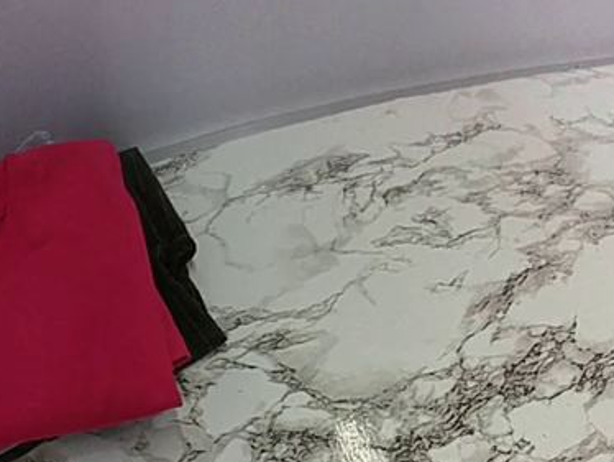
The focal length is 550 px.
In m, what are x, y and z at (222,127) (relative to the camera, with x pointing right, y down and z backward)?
(-0.080, -0.099, -0.517)

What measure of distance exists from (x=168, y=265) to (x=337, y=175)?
0.549ft

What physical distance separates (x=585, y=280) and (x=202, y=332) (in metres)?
0.29

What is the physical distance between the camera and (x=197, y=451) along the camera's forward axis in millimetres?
320

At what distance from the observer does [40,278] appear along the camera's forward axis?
0.32 metres

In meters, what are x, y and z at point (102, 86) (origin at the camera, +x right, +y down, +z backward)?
(-0.175, -0.127, -0.448)

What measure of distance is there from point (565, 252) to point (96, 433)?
37.5 centimetres

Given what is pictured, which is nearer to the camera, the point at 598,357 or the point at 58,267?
the point at 58,267

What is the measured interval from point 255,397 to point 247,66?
0.29 m

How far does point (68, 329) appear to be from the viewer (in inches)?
11.62

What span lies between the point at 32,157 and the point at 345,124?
0.28 meters

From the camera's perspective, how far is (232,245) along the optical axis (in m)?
0.42

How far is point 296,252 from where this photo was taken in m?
0.42

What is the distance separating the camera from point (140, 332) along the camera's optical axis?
0.982 feet

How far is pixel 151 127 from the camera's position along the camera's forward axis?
1.632 feet

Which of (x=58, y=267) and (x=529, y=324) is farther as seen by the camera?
(x=529, y=324)

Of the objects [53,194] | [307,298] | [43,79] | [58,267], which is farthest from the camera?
[43,79]

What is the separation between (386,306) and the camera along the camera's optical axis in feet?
1.26

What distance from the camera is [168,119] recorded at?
1.629 feet

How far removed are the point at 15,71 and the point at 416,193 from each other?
34.9 centimetres

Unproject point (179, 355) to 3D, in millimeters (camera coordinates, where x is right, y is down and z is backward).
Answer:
(-72, 69, -300)

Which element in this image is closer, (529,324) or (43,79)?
(529,324)

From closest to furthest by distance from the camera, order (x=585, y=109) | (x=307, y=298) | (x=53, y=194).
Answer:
(x=53, y=194), (x=307, y=298), (x=585, y=109)
